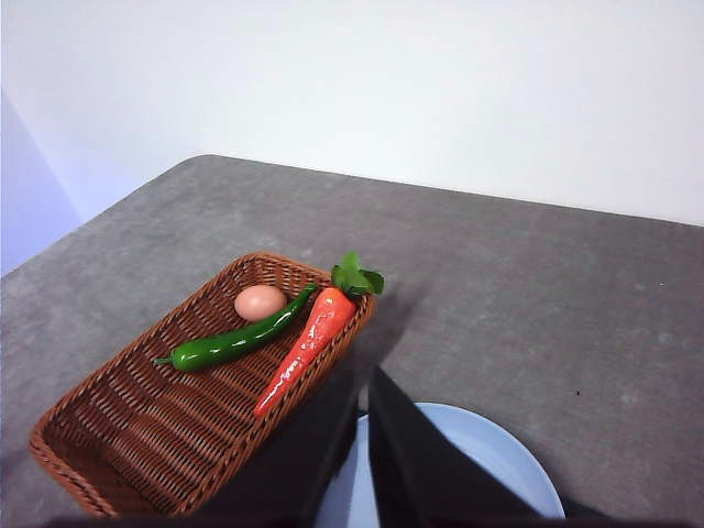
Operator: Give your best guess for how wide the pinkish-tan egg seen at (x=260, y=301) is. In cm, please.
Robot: 5.1
